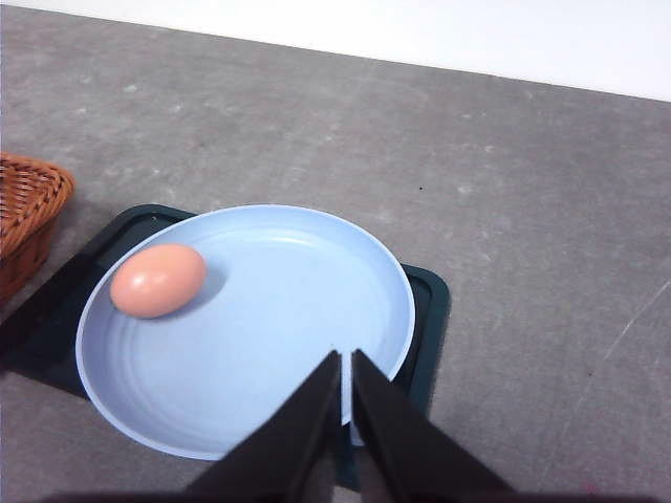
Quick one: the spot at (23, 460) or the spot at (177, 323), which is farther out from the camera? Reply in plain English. Comparing the spot at (177, 323) with the spot at (23, 460), the object at greater depth is the spot at (177, 323).
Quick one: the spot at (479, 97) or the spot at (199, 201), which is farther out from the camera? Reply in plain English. Comparing the spot at (199, 201) with the spot at (479, 97), the object at greater depth is the spot at (479, 97).
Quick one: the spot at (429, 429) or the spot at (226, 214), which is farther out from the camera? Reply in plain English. Comparing the spot at (226, 214) with the spot at (429, 429), the object at greater depth is the spot at (226, 214).
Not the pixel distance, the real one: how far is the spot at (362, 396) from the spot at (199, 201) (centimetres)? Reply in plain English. Between the spot at (362, 396) and the spot at (199, 201), the distance is 35.3 cm.
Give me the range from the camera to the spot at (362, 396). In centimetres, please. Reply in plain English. In camera coordinates, the spot at (362, 396) has a depth of 9.5 cm.
